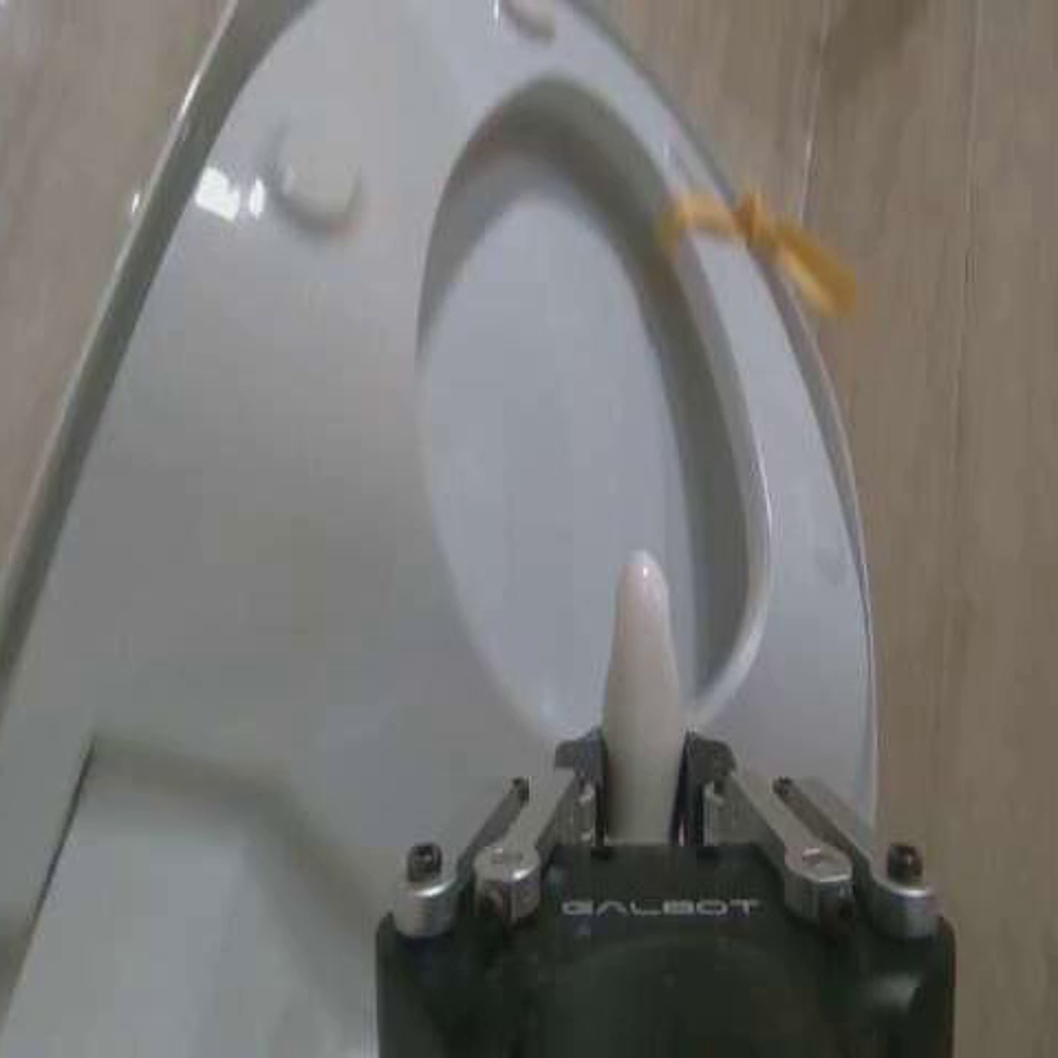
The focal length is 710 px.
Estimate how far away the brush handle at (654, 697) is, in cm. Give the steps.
Actual size ≈ 2.0 cm
Edges: (607, 697), (682, 697)
Size in the image = 682 - 607 = 75 px
Distance from the camera = focal length · actual size / size in the image = 710 · 2.0 / 75 = 18.9 cm
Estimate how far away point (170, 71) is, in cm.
56.5
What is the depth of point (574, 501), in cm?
40.2
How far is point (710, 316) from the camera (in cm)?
44.5
